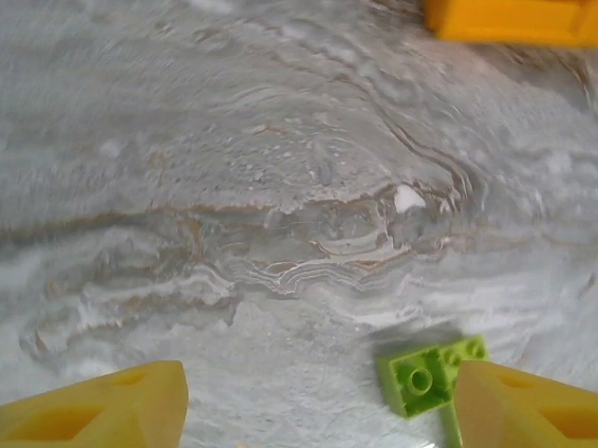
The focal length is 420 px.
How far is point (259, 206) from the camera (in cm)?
24.2
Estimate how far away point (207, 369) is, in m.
0.217
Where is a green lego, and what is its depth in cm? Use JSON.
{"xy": [416, 389], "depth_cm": 22.3}
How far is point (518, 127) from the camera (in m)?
0.305
